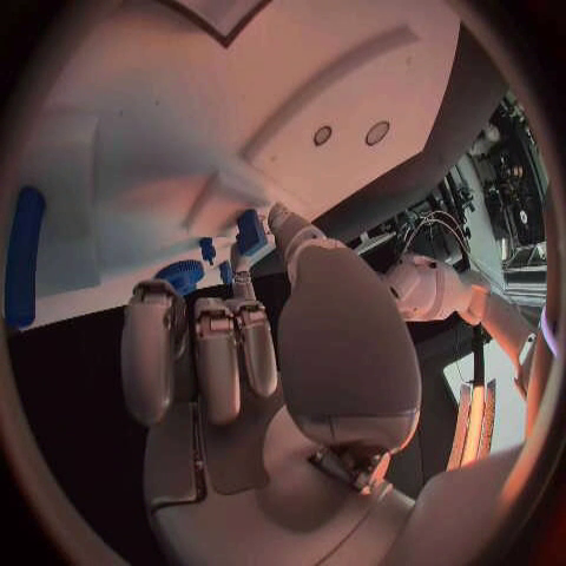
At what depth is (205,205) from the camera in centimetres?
9.2

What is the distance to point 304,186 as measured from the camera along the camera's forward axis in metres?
0.124

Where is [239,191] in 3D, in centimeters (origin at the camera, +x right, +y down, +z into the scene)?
(-2.6, -4.9, 9.8)

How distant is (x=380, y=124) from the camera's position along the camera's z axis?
7.6cm

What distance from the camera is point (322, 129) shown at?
0.072 m

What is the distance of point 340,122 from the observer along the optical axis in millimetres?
70

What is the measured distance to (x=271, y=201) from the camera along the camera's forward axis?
0.127 metres

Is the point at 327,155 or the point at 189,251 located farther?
the point at 189,251

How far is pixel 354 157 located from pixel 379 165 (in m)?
0.059

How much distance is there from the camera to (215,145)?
64 mm

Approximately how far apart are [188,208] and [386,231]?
63.90 inches

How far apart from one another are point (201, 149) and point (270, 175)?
46 mm

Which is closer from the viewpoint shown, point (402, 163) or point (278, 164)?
point (278, 164)

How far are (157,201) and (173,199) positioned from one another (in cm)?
1.1

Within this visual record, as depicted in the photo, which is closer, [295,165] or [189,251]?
[295,165]

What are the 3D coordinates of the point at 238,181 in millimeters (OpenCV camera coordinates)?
(-25, -52, 91)

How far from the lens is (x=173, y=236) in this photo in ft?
0.365

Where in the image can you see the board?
(355, 72)
